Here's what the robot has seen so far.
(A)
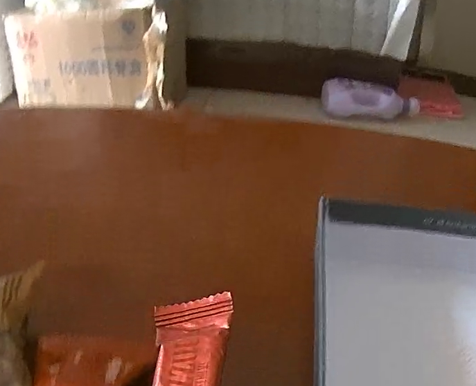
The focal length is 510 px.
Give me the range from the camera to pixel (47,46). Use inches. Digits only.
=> 59.8
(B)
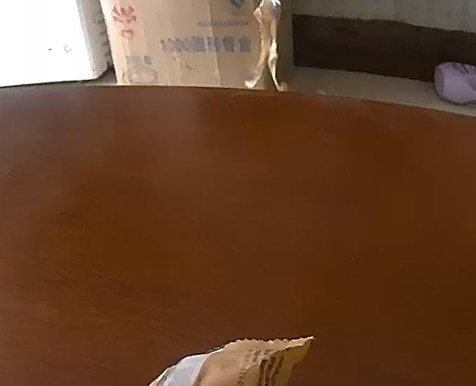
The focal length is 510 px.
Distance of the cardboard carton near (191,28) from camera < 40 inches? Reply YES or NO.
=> NO.
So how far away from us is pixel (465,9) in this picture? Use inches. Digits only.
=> 59.6
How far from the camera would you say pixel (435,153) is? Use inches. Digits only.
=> 14.2
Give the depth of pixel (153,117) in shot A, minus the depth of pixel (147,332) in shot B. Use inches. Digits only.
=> 10.7
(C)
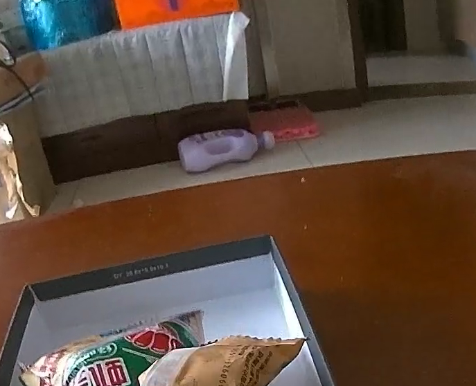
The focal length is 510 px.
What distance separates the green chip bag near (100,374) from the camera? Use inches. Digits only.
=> 6.2
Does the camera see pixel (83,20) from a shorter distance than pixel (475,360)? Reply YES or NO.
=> NO.
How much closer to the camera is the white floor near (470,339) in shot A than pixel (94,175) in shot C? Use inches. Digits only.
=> 67.0
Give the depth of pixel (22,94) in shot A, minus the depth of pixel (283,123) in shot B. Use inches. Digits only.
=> 48.4
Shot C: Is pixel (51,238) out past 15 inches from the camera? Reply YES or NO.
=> YES.
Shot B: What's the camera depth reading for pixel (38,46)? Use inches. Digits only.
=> 71.2
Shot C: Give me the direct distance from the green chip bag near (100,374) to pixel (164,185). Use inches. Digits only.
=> 63.6
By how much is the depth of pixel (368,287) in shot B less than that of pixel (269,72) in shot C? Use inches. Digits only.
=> 79.2
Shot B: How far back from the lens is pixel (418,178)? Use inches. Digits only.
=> 13.1
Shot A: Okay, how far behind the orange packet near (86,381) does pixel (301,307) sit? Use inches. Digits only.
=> 3.0
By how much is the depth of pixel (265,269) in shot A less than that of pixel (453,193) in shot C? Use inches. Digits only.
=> 6.9
